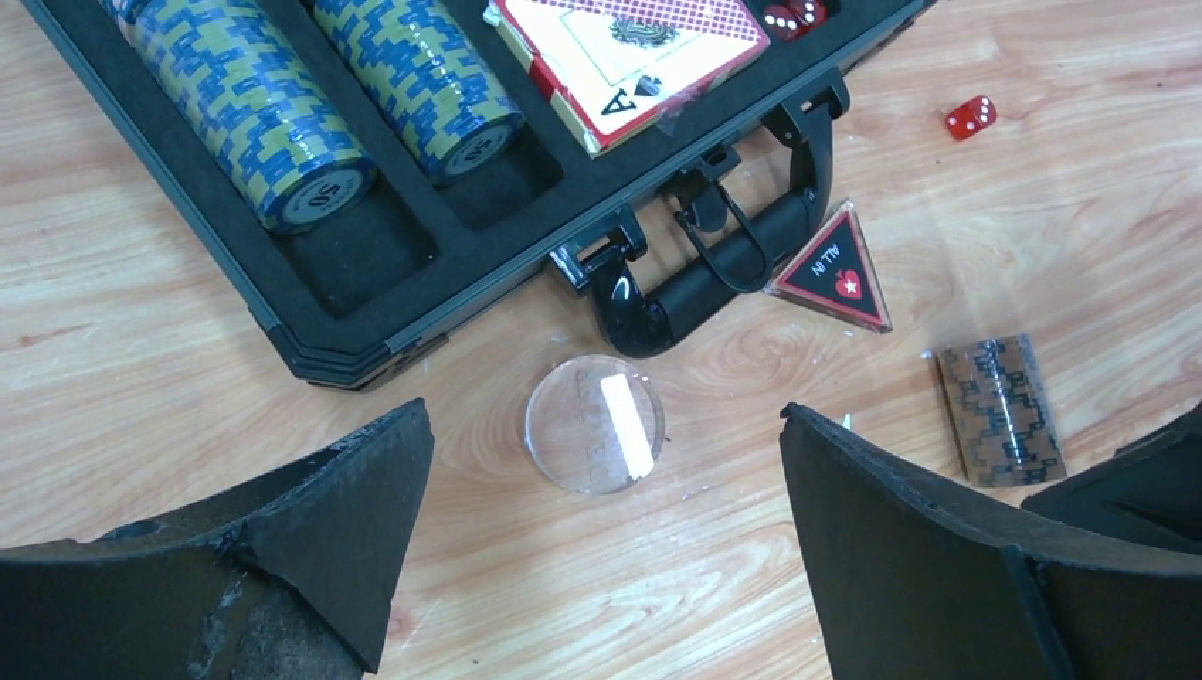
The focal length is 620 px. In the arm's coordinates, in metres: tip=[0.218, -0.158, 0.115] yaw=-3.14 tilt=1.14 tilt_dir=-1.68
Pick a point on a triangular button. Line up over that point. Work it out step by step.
Triangular button: at (828, 282)
Going straight down, the gripper lands at: (542, 445)
Gap right in the image ≈ 0.134 m
Gap up in the image ≈ 0.081 m
Image right, in the arm's axes = (cos(yaw), sin(yaw)) = (cos(-3.14), sin(-3.14)) = (-1.000, -0.002)
Image up, in the arm's axes = (-sin(yaw), cos(yaw)) = (0.002, -1.000)
Move = gap right × image right + gap up × image up = 0.134 × (-1.000, -0.002) + 0.081 × (0.002, -1.000) = (-0.134, -0.081) m
Goal = tip + move = (0.218, -0.158) + (-0.134, -0.081) = (0.084, -0.239) m
Length of the move = √((-0.134)² + (-0.081)²) = 0.157 m
Lined up already (within 0.02 m)? 0.157 ≥ 0.02, so no
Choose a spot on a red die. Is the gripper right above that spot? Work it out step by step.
Red die: at (974, 116)
Going straight down, the gripper lands at: (542, 445)
Gap right in the image ≈ 0.226 m
Gap up in the image ≈ 0.182 m
Image right, in the arm's axes = (cos(yaw), sin(yaw)) = (cos(-3.14), sin(-3.14)) = (-1.000, -0.002)
Image up, in the arm's axes = (-sin(yaw), cos(yaw)) = (0.002, -1.000)
Move = gap right × image right + gap up × image up = 0.226 × (-1.000, -0.002) + 0.182 × (0.002, -1.000) = (-0.226, -0.182) m
Goal = tip + move = (0.218, -0.158) + (-0.226, -0.182) = (-0.008, -0.340) m
Length of the move = √((-0.226)² + (-0.182)²) = 0.290 m
Lined up (within 0.02 m)? 0.290 ≥ 0.02, so no
